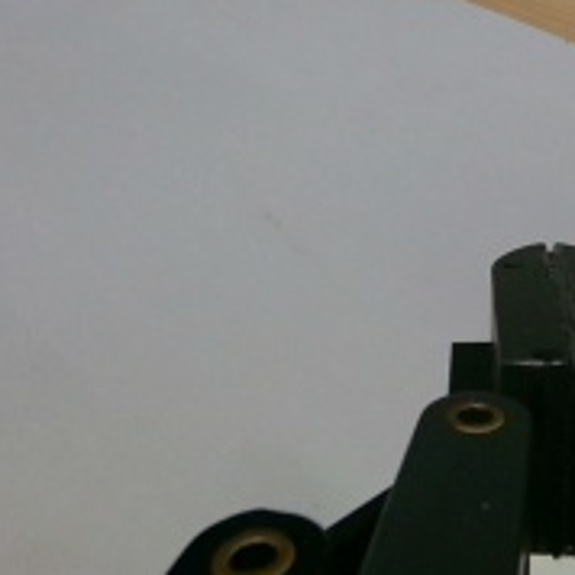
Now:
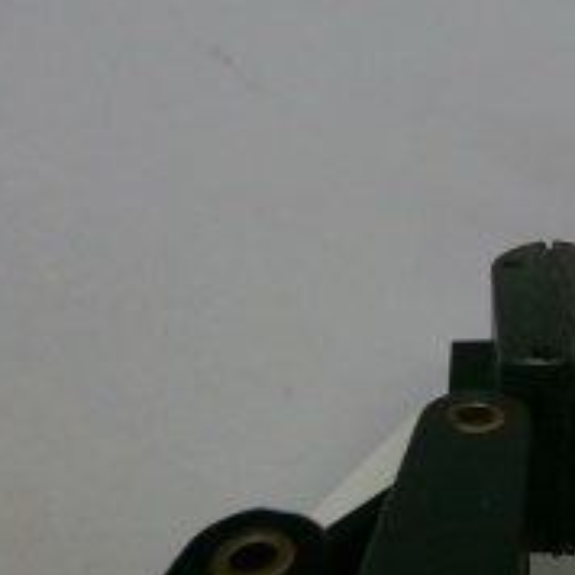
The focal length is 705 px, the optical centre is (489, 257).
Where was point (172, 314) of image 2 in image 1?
[235, 438]
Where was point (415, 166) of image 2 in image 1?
[416, 327]
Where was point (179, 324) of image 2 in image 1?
[240, 446]
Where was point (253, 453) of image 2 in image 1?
hidden
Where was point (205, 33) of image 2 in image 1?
[261, 197]
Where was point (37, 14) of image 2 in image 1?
[130, 169]
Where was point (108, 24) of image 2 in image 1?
[185, 182]
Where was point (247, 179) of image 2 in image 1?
[291, 330]
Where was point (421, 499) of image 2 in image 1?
on the gripper
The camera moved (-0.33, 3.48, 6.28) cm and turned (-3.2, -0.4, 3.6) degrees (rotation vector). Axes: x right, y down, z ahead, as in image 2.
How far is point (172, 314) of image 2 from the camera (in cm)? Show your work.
Match in image 1: (235, 438)
Lens distortion: small
With the camera's turn undone = (235, 438) rotated by (3.2, 0.4, -3.6) degrees = (254, 411)
Disparity in y = 411 - 314 = 97 px
Pixels from centre = 411 - 257 = 154 px
Depth = (focal length * move down - pixels from centre * move ahead) / disparity = (705 * 3.48 - 154 * 6.28) / 97 = (2453.4 - 967.12) / 97 = 1486.28 / 97 = 15.3 cm
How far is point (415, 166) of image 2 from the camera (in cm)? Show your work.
Match in image 1: (416, 327)
Lens distortion: small
With the camera's turn undone = (416, 327) rotated by (3.2, 0.4, -3.6) degrees = (425, 292)
Disparity in y = 292 - 166 = 126 px
Pixels from centre = 292 - 257 = 35 px
Depth = (focal length * move down - pixels from centre * move ahead) / disparity = (705 * 3.48 - 35 * 6.28) / 126 = (2453.4 - 219.8) / 126 = 2233.6 / 126 = 17.7 cm
